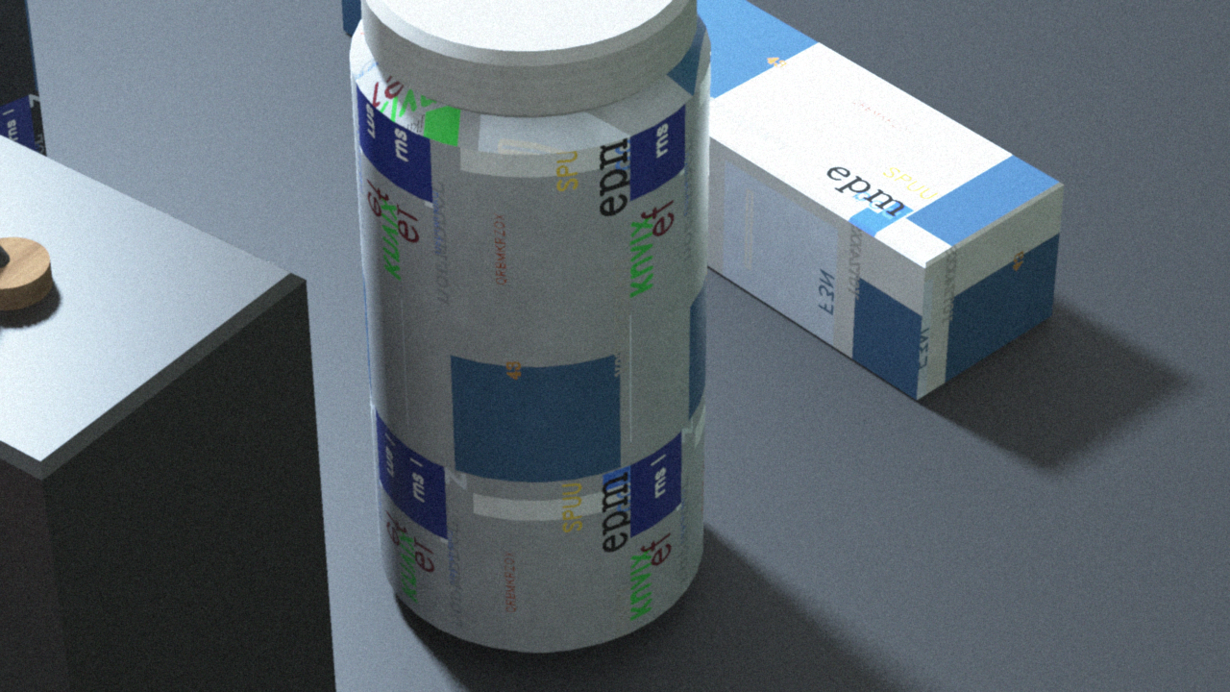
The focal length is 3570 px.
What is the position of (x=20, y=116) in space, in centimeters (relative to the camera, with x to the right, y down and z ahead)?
(-12.4, -4.8, 74.8)

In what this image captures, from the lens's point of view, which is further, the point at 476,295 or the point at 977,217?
the point at 977,217

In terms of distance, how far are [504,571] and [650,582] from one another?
0.108ft

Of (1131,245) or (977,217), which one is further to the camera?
(1131,245)

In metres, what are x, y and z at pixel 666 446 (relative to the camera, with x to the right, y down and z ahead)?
(0.010, 0.020, 0.727)

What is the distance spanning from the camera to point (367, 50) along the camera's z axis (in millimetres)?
688

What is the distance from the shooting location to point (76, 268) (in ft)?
2.16

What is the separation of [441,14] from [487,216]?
0.04 m

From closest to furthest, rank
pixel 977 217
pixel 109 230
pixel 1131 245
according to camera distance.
1. pixel 109 230
2. pixel 977 217
3. pixel 1131 245

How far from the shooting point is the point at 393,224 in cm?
69.2

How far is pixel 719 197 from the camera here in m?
0.84

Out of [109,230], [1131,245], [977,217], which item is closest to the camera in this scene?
[109,230]

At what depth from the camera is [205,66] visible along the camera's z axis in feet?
3.04

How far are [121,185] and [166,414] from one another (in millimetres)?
257

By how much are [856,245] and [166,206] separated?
179 millimetres

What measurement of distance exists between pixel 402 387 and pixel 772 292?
0.15 meters

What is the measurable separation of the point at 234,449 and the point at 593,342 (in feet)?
0.26

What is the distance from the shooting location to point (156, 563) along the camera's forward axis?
65.3cm

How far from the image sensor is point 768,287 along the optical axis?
0.84 m

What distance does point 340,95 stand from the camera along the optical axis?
91.6 centimetres

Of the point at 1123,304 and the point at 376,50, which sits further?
the point at 1123,304

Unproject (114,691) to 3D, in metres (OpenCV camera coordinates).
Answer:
(-0.092, 0.064, 0.658)

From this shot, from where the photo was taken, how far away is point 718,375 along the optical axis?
0.83 m
